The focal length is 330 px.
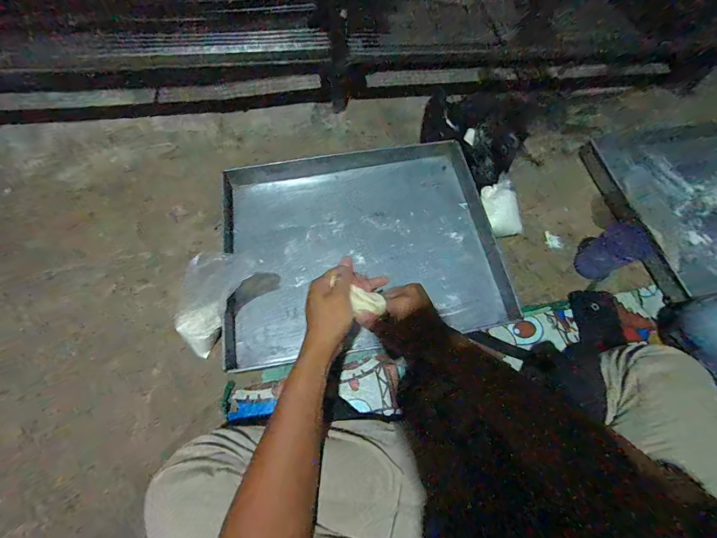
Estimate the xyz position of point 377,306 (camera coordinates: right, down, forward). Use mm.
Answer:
(24, 48, 426)

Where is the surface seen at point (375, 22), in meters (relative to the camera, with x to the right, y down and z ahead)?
(0.040, -0.567, 0.763)

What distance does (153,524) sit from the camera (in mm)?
378

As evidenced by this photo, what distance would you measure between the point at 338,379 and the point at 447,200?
43.6 centimetres

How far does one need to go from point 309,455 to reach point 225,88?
3.013 feet

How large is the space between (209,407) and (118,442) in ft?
0.447

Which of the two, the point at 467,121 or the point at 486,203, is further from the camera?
the point at 467,121

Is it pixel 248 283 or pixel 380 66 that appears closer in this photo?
pixel 248 283

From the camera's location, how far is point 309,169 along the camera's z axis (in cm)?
75.3

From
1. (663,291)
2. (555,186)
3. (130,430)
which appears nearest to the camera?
(130,430)

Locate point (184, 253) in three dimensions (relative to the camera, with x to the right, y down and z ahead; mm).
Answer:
(-360, -33, 686)

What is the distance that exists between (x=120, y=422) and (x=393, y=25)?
3.159 feet

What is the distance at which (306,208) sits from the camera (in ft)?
2.388

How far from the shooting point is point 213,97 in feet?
2.981

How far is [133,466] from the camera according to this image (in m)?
0.524

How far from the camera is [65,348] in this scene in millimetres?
576

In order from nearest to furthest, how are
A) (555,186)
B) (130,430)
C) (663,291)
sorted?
(130,430)
(663,291)
(555,186)

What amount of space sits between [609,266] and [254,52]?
970mm

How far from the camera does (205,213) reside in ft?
2.378

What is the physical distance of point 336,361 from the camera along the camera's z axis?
0.587 meters

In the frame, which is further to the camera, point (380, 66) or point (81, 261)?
point (380, 66)

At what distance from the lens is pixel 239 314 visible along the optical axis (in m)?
0.616

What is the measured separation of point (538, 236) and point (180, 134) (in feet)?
2.872
